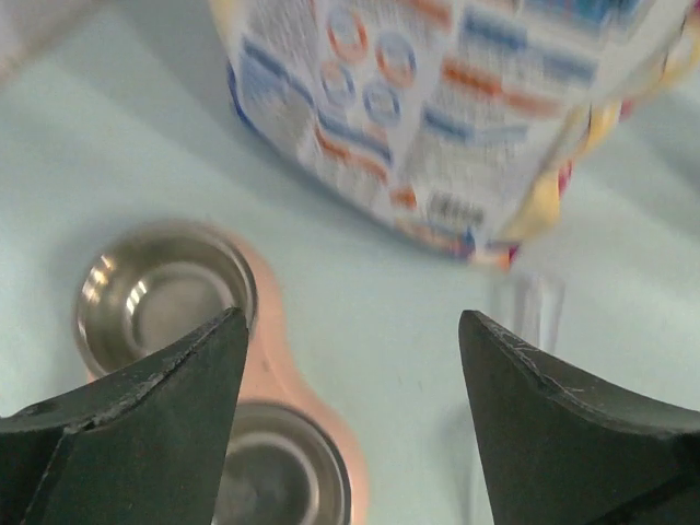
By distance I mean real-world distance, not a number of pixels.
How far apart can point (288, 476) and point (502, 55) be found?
1.047 ft

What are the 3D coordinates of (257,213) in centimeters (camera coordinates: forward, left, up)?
(43.0, 8.4, 4.4)

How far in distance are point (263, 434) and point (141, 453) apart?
0.292 metres

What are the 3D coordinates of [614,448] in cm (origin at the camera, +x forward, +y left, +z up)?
(6.0, -3.4, -2.4)

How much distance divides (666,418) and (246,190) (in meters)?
0.407

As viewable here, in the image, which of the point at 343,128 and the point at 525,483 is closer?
the point at 525,483

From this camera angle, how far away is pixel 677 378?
0.407 m

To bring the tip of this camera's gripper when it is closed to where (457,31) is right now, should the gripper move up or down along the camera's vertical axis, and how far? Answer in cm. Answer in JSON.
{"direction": "up", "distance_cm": 13.6}

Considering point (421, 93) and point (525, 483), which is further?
point (421, 93)

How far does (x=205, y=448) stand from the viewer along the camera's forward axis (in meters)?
0.112

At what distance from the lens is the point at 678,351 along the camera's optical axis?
0.415m

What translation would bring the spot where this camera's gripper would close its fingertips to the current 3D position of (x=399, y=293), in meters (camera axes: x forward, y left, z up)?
(0.267, -0.045, -0.009)

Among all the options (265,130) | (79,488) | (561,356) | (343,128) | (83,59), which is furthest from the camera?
(83,59)

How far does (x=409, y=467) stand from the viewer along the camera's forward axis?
375 mm

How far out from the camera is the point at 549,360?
101mm

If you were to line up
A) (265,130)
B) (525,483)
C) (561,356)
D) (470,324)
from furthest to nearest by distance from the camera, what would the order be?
(561,356), (265,130), (470,324), (525,483)

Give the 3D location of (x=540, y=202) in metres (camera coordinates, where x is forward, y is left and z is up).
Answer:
(0.302, -0.123, 0.039)

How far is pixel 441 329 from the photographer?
0.409m

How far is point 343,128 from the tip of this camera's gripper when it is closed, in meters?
0.188

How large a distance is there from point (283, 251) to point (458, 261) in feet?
0.520

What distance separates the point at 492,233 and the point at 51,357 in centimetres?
36.3

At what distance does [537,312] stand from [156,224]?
35.0 centimetres

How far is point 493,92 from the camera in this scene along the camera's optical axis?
0.844 ft

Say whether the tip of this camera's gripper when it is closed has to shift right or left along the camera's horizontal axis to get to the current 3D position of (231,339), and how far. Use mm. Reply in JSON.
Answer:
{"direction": "left", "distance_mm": 33}

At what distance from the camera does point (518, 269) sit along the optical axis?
1.408ft

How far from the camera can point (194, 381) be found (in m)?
0.104

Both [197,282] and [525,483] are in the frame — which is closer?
[525,483]
